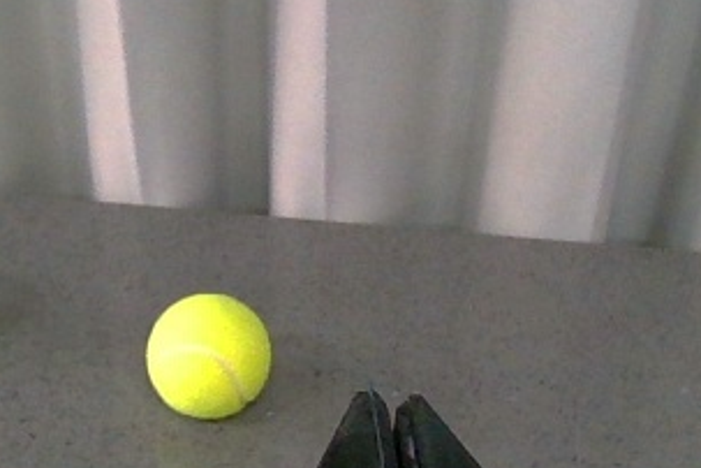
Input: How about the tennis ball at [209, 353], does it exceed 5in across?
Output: No
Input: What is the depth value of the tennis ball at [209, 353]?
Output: From where the picture was taken, the tennis ball at [209, 353] is about 49cm away.
